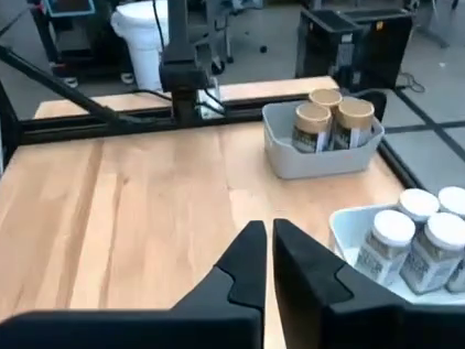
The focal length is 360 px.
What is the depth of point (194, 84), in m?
0.714
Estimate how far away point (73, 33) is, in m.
2.565
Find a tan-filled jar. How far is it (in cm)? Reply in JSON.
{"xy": [313, 117], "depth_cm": 59.1}
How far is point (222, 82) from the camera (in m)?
2.828
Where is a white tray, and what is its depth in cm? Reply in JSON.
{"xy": [350, 220], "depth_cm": 47.9}
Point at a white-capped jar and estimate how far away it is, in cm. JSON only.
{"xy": [385, 249], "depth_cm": 40.9}
